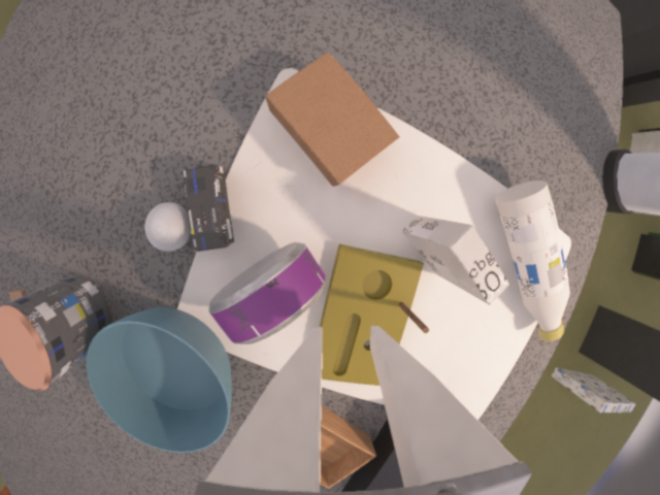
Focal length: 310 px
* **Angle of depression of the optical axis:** 79 degrees
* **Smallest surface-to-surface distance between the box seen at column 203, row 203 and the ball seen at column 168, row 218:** 0.2 in
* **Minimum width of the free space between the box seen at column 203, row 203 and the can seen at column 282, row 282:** 1.0 in
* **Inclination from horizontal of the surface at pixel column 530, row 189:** 89 degrees
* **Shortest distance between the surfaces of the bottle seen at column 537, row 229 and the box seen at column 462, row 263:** 2.2 in
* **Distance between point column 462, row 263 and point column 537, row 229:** 4.4 in
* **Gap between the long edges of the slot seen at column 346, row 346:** 0.5 in
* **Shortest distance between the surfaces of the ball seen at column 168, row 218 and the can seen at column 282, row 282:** 1.9 in
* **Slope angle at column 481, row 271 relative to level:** 0 degrees
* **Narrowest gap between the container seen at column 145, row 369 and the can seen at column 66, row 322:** 0.3 in
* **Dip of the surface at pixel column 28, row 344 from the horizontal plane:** 0 degrees
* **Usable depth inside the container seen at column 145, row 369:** 2.2 in
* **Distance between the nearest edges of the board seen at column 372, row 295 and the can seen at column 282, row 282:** 0.7 in
